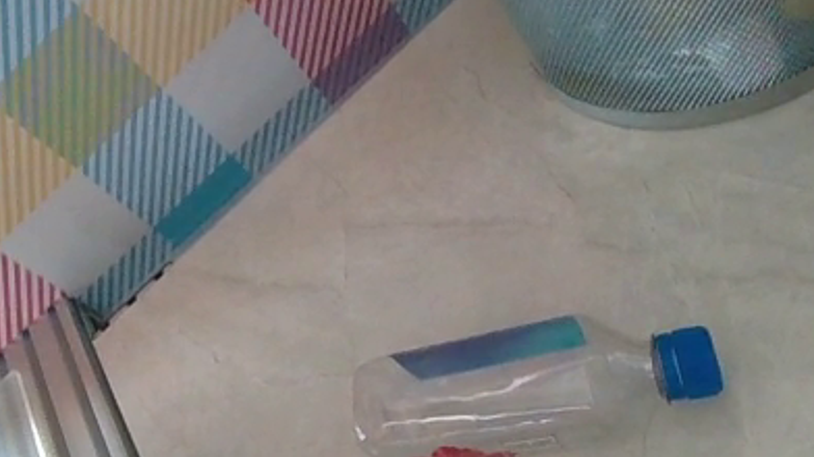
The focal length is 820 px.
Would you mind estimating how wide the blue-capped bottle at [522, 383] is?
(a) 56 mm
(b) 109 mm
a
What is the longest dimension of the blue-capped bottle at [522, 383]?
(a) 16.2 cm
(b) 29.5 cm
a
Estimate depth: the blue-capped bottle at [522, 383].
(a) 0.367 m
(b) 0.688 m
a
